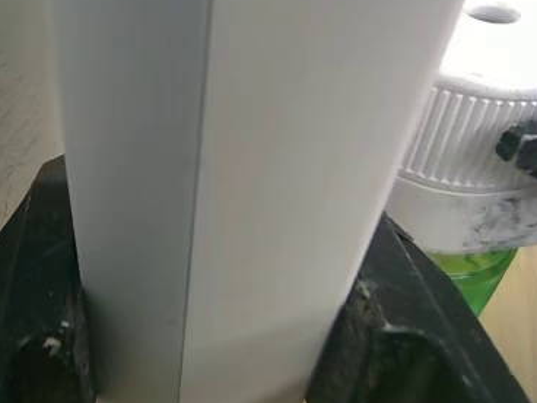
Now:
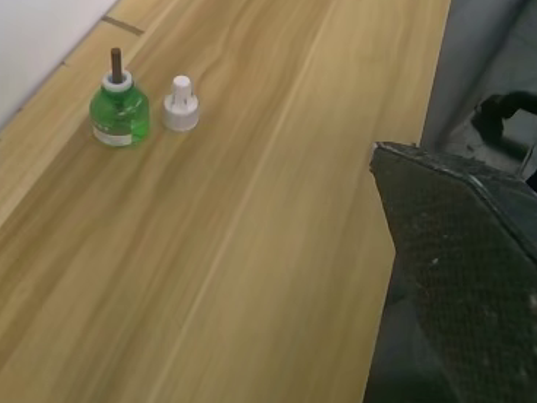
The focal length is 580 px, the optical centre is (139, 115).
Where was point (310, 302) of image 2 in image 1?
out of view
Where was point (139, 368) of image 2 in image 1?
out of view
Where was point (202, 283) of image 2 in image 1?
out of view
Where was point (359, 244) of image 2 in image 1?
out of view
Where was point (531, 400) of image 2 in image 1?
on the gripper
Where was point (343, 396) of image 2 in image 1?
out of view
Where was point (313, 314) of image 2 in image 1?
out of view
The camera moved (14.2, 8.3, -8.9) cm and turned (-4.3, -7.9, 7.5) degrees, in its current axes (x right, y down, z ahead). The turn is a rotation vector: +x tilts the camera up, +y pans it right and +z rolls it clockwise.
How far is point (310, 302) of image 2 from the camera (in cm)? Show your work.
Match in image 1: out of view, so can't triangulate
Depth ≈ 33.7 cm
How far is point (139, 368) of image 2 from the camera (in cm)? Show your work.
Match in image 1: out of view, so can't triangulate
Depth ≈ 31.7 cm
